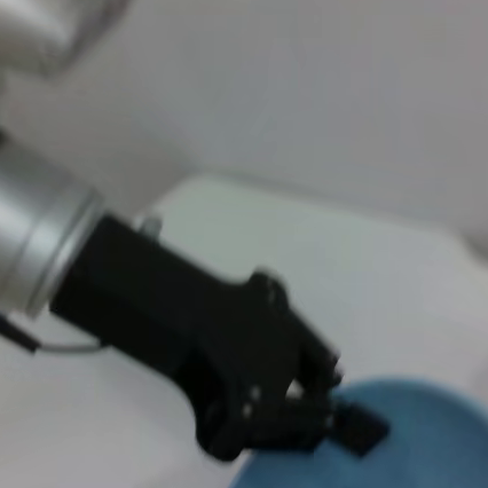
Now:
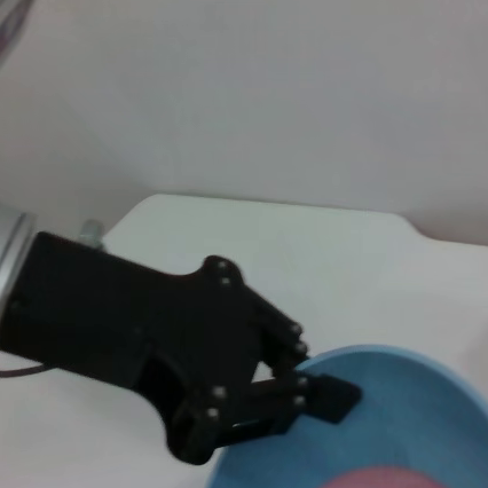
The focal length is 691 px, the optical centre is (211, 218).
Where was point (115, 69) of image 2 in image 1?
[185, 34]
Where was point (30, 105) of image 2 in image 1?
[92, 60]
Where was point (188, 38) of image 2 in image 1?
[268, 13]
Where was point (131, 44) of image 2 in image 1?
[207, 11]
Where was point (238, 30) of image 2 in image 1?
[322, 11]
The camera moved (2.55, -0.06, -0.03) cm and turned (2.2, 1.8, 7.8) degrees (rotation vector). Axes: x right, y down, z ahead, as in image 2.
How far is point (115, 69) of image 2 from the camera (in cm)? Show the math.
In image 1: (185, 34)
Lens distortion: small
Corrected for the turn = (185, 34) rotated by (-2.2, -1.8, -7.8) degrees = (141, 68)
Shift in x = 141 − 115 = 26 px
Pixels from centre = 141 − 211 = -70 px
Depth = (focal length × move right − pixels from centre × move ahead) ÷ shift = (691 × 2.55 − (-70) × (-0.03)) ÷ 26 = (1762.05 − 2.1) ÷ 26 = 1759.95 ÷ 26 = 67.7 cm
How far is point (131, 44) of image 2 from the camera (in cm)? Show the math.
In image 1: (207, 11)
Lens distortion: small
Corrected for the turn = (207, 11) rotated by (-2.2, -1.8, -7.8) degrees = (159, 43)
Shift in x = 159 − 131 = 28 px
Pixels from centre = 159 − 211 = -52 px
Depth = (focal length × move right − pixels from centre × move ahead) ÷ shift = (691 × 2.55 − (-52) × (-0.03)) ÷ 28 = (1762.05 − 1.56) ÷ 28 = 1760.49 ÷ 28 = 62.9 cm
